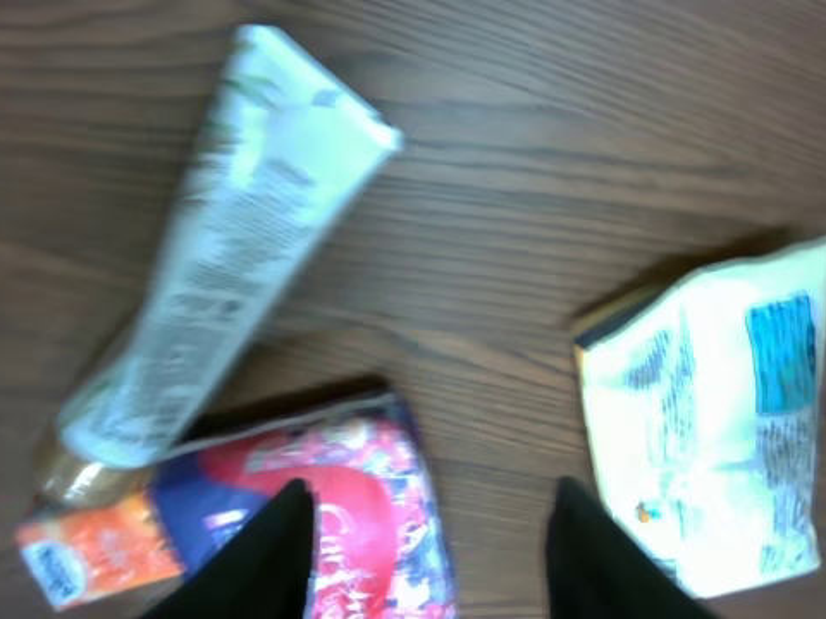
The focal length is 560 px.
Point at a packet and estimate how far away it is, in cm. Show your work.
Position in the image: (699, 355)
Edges: (592, 448), (818, 408)
Span in pixels = √((818 - 592)² + (448 - 408)²) = 230 px
Real span ≈ 11.6 cm
Distance from the camera = focal length · real span / span in pixels = 560 · 11.6 / 230 = 28.2 cm
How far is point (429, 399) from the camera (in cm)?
29.9
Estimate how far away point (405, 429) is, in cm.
25.2
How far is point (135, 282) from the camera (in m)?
0.259
